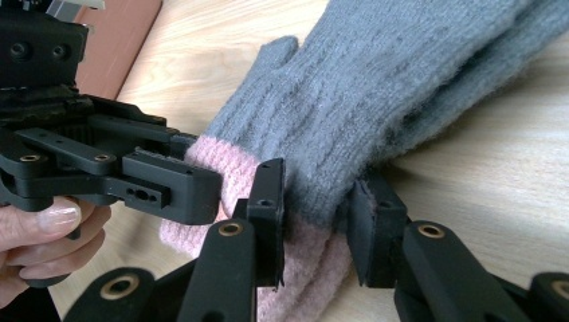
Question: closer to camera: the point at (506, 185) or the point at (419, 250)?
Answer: That would be the point at (419, 250).

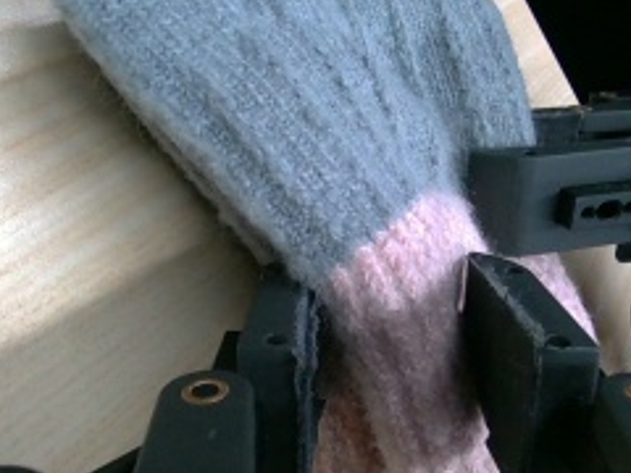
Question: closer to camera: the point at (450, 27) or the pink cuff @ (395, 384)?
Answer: That would be the pink cuff @ (395, 384).

